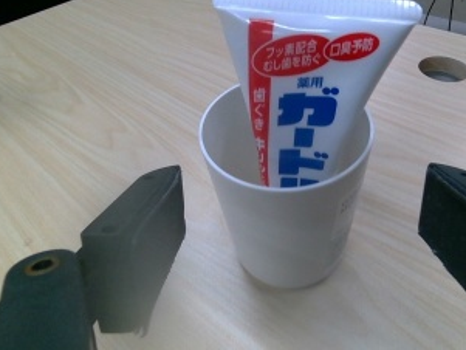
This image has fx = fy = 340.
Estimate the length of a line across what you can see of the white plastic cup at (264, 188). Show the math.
Real size ≈ 6.4 cm
Opposite edges: (210, 177), (354, 206)
Size in pixels = √((354 - 210)² + (206 - 177)²) = 147 px
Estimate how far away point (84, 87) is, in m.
0.359
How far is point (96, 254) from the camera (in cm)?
6.5
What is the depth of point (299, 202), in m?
0.126
